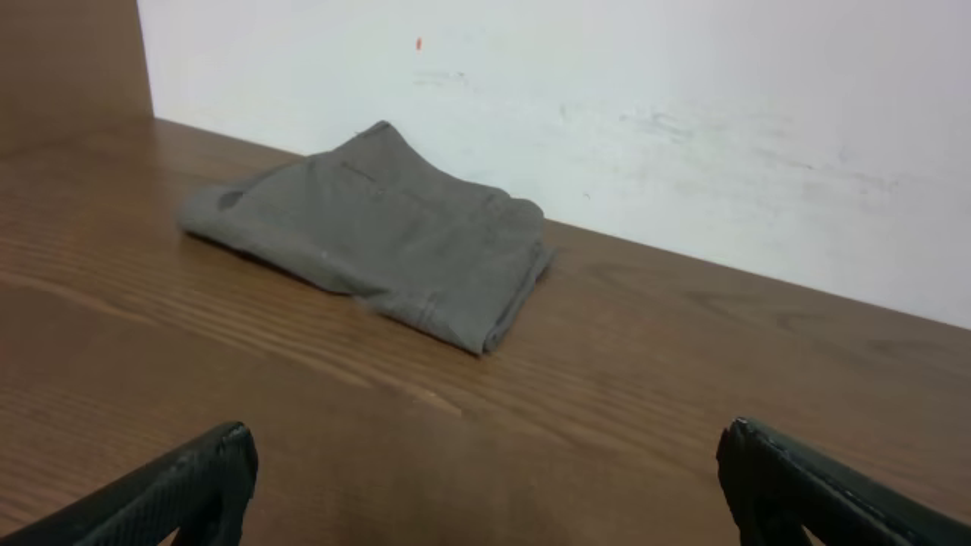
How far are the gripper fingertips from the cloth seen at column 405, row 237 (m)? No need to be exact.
About 0.36 m straight-line.

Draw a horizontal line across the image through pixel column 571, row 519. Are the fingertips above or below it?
The fingertips appear above pixel column 571, row 519 in the image.

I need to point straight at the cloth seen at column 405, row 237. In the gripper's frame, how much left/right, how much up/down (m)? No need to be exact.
You'd move 0.07 m to the left and 0.09 m down.

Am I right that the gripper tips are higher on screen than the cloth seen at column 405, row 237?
No.

